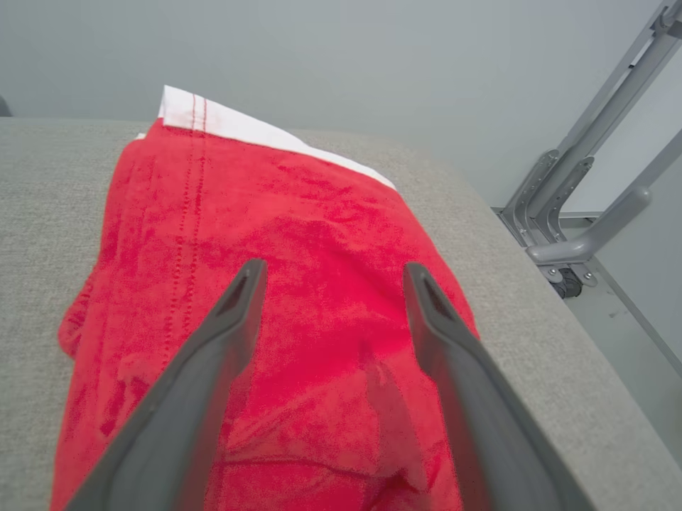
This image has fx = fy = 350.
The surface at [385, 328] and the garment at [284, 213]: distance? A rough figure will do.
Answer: around 6cm
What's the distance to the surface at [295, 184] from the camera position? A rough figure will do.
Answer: around 15cm
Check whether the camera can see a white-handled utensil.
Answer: no
